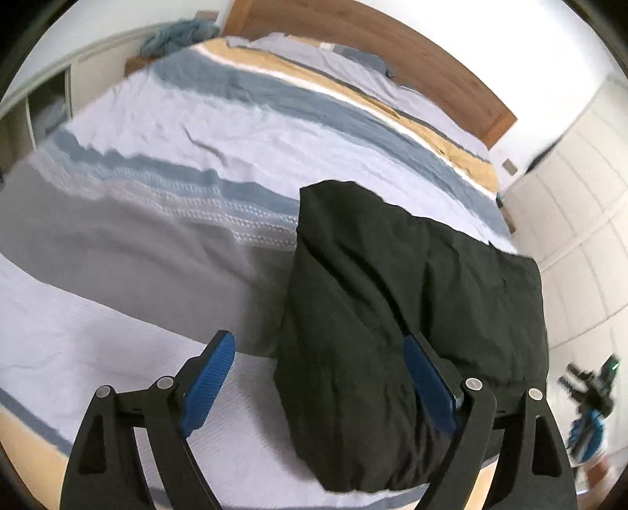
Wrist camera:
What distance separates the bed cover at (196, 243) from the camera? ~29 cm
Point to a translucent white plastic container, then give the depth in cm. I can't tell, because I don't see any translucent white plastic container.
